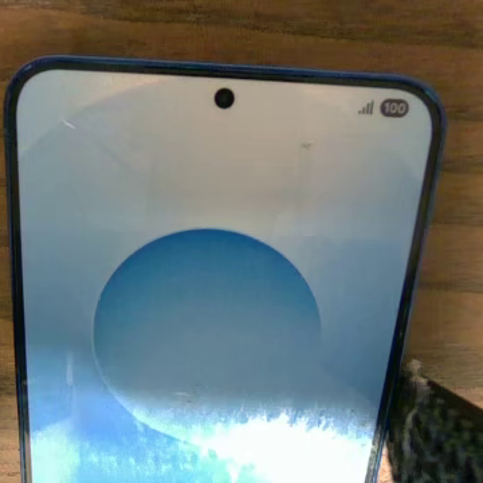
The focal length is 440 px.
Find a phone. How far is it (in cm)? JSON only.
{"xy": [220, 185], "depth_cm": 7.6}
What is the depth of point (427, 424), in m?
0.08
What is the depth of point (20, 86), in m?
0.08
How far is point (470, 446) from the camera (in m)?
0.07
